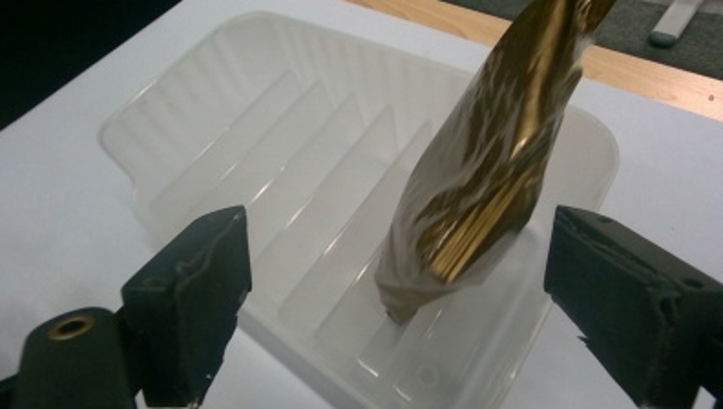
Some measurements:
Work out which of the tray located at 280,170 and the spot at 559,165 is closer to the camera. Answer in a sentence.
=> Measured from the camera, the closer of the tray located at 280,170 and the spot at 559,165 is the spot at 559,165.
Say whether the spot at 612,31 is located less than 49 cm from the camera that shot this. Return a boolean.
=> false
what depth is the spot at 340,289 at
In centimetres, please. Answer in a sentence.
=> The range from the camera to the spot at 340,289 is 23.3 cm.
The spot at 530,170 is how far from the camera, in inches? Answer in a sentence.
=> Measured from the camera, the spot at 530,170 is 3.4 in away.
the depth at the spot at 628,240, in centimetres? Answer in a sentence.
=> The spot at 628,240 is at a depth of 7.6 cm.
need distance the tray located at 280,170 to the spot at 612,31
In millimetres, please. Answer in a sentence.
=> The actual distance between the tray located at 280,170 and the spot at 612,31 is close to 1316 mm.
